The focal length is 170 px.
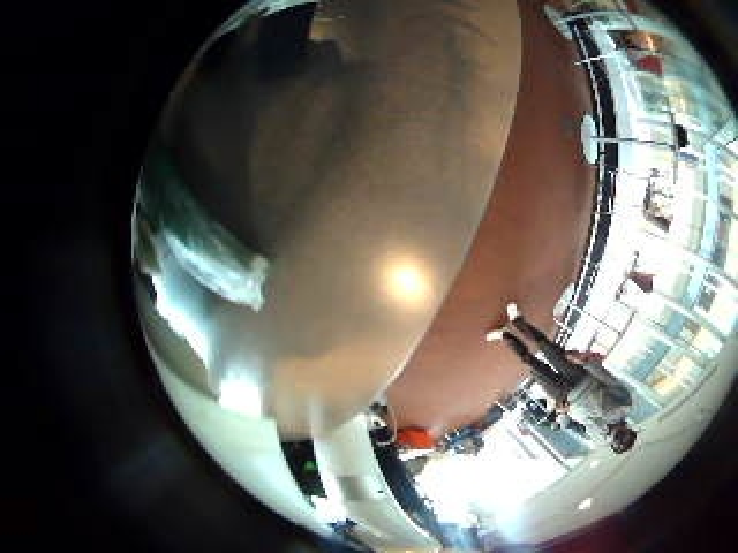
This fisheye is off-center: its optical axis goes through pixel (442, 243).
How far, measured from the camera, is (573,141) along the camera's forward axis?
4.100 ft

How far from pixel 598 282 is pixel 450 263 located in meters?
2.858

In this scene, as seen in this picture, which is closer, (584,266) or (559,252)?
(559,252)

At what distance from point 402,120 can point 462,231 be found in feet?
0.145

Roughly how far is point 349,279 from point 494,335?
1.734 m

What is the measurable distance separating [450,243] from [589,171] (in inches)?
95.16

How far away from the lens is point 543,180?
1.176 meters

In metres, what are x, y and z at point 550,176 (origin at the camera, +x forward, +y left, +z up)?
(1.201, -0.860, 0.543)

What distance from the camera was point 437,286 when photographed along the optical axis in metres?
0.071

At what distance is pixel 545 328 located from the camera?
2257mm

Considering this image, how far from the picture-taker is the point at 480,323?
4.466 ft

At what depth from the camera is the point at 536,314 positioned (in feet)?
6.139

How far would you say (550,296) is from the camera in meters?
1.897

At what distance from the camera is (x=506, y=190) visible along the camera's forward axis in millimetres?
1022

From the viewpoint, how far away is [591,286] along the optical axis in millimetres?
1953

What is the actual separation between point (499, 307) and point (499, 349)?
711 millimetres

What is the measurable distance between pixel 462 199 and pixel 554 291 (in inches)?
95.27

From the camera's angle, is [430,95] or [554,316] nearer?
[430,95]

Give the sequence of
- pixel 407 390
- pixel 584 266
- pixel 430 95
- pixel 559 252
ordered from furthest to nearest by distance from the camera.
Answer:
pixel 584 266, pixel 559 252, pixel 407 390, pixel 430 95

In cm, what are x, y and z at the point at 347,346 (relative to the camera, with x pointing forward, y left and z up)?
(6.2, 4.2, -4.5)

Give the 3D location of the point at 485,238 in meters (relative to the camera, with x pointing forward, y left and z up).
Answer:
(1.068, -0.265, 0.032)

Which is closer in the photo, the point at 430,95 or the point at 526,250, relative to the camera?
the point at 430,95

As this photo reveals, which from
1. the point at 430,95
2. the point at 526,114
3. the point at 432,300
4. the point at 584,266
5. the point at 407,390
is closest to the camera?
the point at 430,95
